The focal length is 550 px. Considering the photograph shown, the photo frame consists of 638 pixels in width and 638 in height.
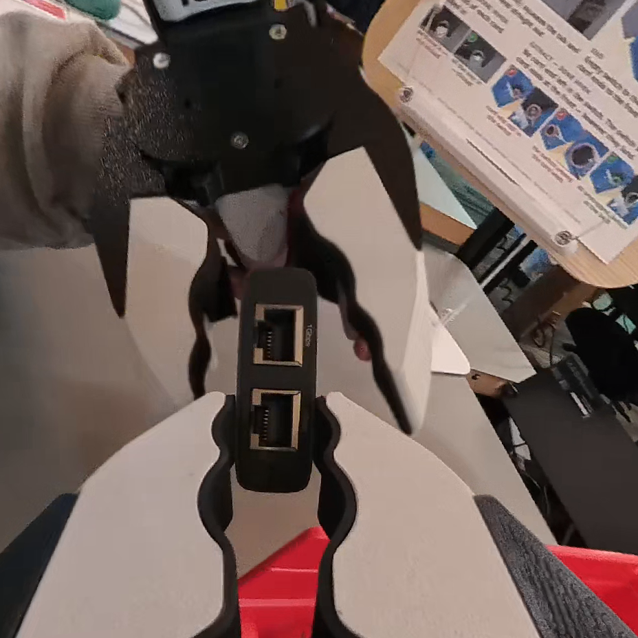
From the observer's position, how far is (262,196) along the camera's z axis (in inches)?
8.25

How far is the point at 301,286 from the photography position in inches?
5.33

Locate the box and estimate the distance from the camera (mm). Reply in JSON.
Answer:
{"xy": [277, 346], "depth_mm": 133}

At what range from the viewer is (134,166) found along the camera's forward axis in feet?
0.636

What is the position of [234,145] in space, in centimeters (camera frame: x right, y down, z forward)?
(-2.9, -5.3, 19.3)

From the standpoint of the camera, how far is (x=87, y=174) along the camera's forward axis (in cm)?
26.7

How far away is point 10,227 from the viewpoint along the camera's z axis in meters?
0.285

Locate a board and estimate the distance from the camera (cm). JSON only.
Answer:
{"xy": [620, 10], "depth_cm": 52.8}

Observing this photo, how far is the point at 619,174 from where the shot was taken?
0.525 metres

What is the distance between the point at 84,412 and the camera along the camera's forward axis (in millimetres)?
300

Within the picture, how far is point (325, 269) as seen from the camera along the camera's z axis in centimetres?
19.4
